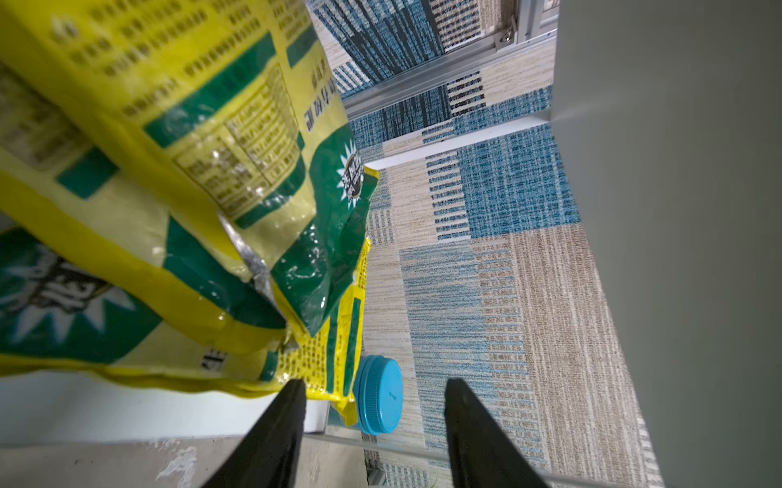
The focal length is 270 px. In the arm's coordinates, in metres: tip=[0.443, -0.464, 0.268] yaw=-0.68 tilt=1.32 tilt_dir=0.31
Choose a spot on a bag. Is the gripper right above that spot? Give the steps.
Bag: at (196, 88)
Spot straight below the gripper: (237, 391)
Offset right in the picture ~ -0.078 m
Offset up in the picture ~ 0.057 m
Picture right, in the arm's axes = (cos(yaw), sin(yaw)) = (cos(-0.68), sin(-0.68)) = (0.778, -0.629)
Picture up, in the arm's axes = (-sin(yaw), cos(yaw)) = (0.629, 0.778)
Move = offset right * picture right + offset up * picture up = -0.078 * (0.778, -0.629) + 0.057 * (0.629, 0.778) = (-0.025, 0.093) m
Target = tip + move = (0.443, -0.464) + (-0.025, 0.093) = (0.418, -0.371) m
Distance to move = sqrt((-0.025)**2 + 0.093**2) = 0.096 m
Lined up (within 0.02 m)? 0.096 >= 0.02, so no
